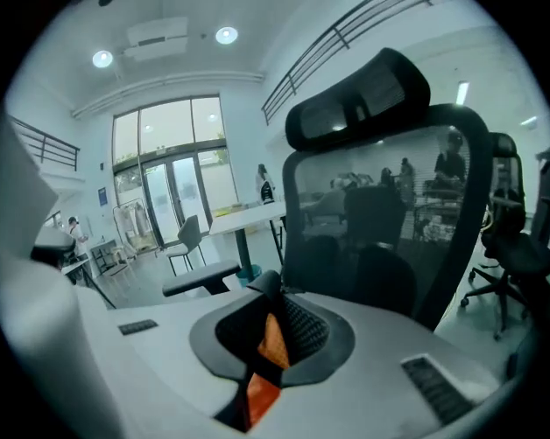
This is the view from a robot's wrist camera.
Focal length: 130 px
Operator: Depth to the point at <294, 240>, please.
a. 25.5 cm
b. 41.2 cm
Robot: b
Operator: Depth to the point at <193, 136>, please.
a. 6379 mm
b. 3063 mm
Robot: b
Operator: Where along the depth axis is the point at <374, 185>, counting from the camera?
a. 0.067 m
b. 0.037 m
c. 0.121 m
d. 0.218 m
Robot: d
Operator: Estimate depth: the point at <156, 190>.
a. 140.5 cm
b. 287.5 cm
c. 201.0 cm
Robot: b
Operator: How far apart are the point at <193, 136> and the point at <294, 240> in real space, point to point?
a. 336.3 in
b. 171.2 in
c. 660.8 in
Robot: b
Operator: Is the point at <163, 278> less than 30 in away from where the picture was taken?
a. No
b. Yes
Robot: a
